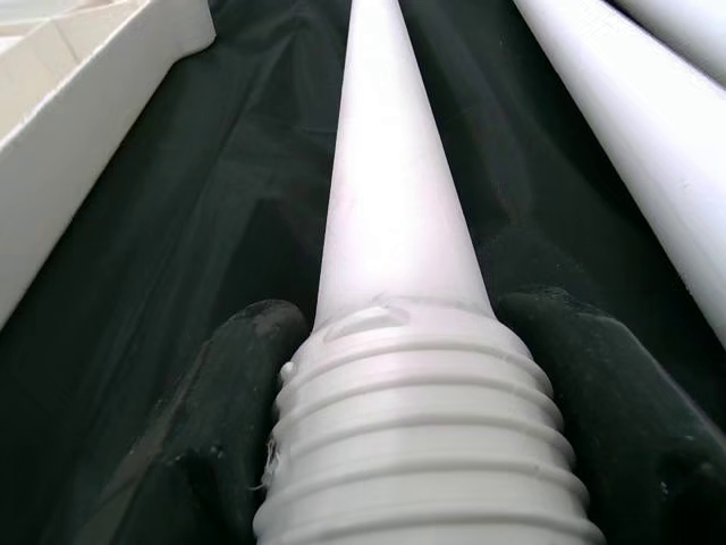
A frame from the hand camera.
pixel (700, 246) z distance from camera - 0.109 m
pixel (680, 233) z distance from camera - 0.115 m
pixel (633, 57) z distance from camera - 0.150 m
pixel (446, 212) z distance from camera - 0.102 m
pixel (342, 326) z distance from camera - 0.070 m
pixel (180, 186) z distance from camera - 0.183 m
